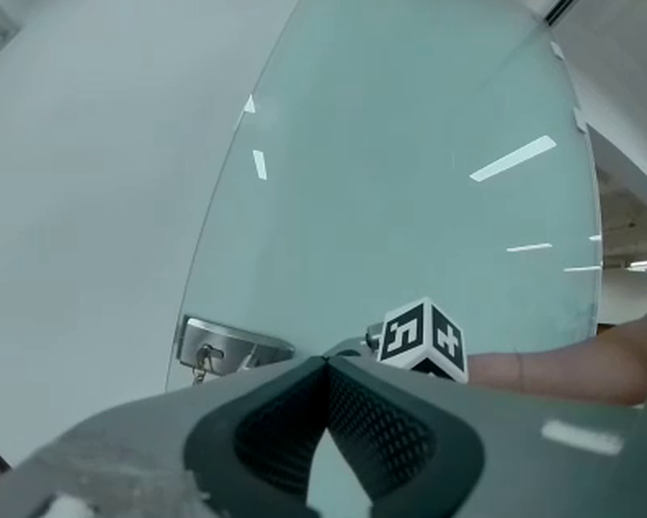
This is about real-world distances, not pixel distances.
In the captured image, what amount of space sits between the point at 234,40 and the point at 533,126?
2.335 feet

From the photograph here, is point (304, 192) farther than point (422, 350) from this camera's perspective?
Yes

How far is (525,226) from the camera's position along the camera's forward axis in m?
0.426

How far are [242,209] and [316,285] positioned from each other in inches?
6.26

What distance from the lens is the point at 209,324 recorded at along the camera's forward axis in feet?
1.119

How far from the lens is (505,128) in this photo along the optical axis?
1.414 feet

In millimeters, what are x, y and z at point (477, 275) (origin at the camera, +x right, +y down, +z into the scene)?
(275, 34, 406)

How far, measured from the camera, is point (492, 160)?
421 millimetres

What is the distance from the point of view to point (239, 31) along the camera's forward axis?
368mm

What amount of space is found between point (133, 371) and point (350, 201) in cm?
45.5

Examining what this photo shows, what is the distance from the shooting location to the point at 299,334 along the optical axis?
0.364 metres

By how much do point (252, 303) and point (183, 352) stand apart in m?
0.130

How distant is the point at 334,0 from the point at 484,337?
2.574 feet

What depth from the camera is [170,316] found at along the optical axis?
13.35 inches

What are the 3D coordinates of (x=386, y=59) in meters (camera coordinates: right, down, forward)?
(0.132, -0.400, 0.400)

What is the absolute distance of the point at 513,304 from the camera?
0.416m

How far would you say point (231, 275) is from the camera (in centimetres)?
35.3

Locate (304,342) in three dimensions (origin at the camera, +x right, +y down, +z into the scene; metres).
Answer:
(-0.027, 0.125, 0.365)

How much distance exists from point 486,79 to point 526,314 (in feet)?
1.748
